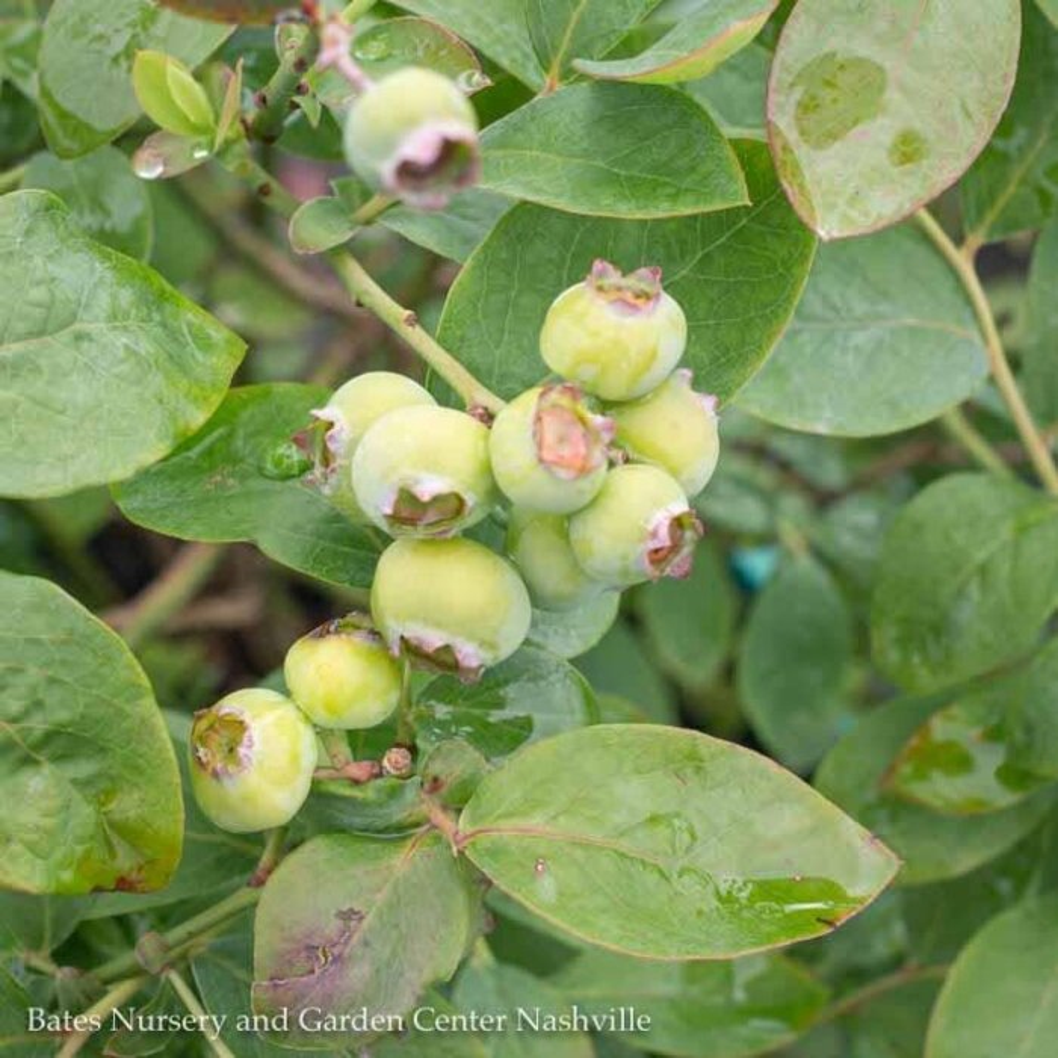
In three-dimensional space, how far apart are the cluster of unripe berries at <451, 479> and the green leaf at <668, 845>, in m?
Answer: About 0.038 m.
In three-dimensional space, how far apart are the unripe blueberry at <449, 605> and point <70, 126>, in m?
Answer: About 0.069 m.
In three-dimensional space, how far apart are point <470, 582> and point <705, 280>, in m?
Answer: About 0.043 m.
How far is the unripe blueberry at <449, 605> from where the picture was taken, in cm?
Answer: About 19.0 cm.
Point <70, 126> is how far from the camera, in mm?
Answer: About 227 mm.
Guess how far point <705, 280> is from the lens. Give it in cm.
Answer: About 21.6 cm.
